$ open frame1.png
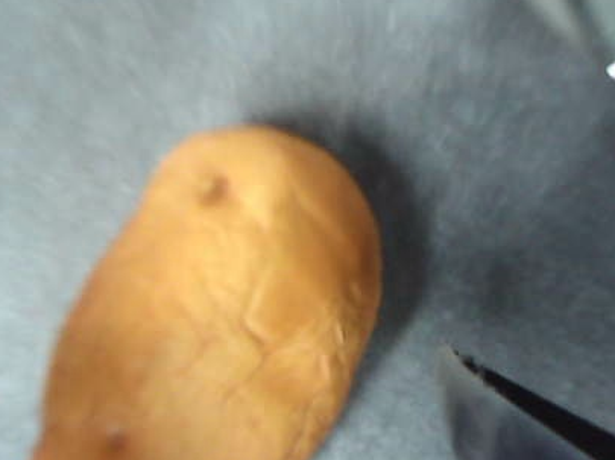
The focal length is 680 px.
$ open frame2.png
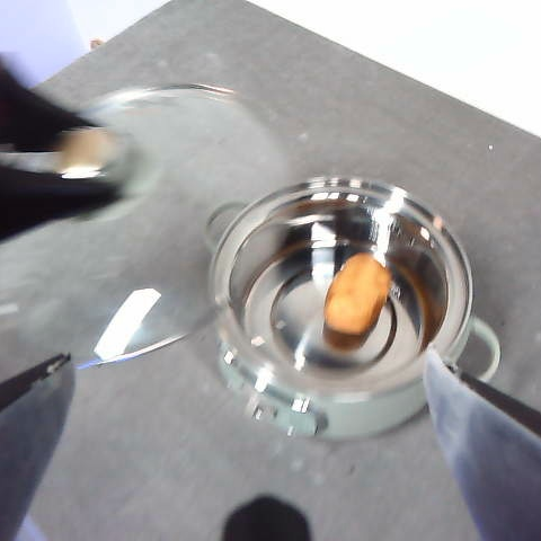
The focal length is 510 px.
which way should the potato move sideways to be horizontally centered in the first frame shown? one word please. Right
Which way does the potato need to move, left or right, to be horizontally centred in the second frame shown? Left
